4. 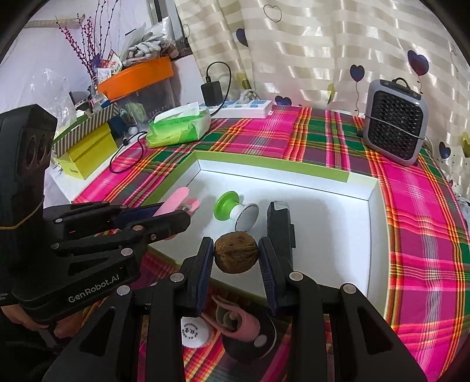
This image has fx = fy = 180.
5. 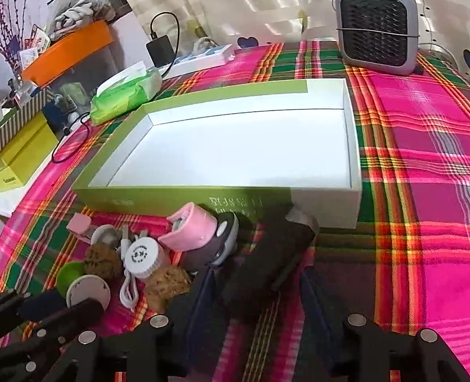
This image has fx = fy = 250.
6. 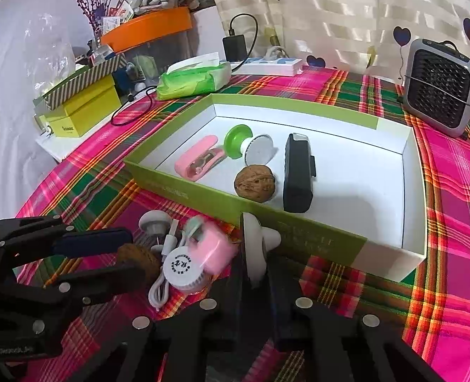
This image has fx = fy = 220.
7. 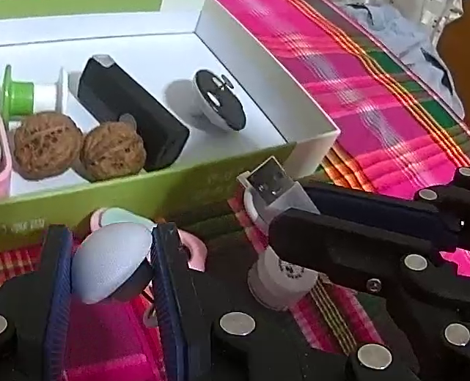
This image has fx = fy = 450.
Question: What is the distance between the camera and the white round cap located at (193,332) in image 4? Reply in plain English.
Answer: 10.3 cm, roughly.

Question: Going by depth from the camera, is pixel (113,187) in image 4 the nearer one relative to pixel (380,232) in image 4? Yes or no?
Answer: no

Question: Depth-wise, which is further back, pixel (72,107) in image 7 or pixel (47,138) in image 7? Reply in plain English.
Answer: Farther: pixel (72,107) in image 7

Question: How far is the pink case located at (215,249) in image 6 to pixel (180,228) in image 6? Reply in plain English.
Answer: Best guess: 5.4 cm.

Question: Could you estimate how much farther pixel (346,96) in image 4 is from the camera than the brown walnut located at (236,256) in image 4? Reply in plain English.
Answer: By about 23.1 cm.

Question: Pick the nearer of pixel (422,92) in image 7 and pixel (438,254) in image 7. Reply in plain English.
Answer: That would be pixel (438,254) in image 7.

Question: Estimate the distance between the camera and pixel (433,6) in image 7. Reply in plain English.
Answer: Estimated at 87.1 cm.

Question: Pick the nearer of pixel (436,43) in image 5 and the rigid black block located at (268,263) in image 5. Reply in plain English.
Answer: That would be the rigid black block located at (268,263) in image 5.

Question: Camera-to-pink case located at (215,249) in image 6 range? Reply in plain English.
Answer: Estimated at 12.1 cm.

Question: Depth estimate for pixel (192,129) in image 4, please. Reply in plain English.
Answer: Close to 32.6 cm.

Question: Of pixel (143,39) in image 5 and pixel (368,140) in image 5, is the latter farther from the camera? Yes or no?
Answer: no

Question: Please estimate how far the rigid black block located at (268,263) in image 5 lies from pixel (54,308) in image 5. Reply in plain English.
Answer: About 16.5 cm, straight-line.

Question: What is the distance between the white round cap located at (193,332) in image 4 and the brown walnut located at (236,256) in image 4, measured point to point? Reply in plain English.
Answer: About 7.1 cm apart.

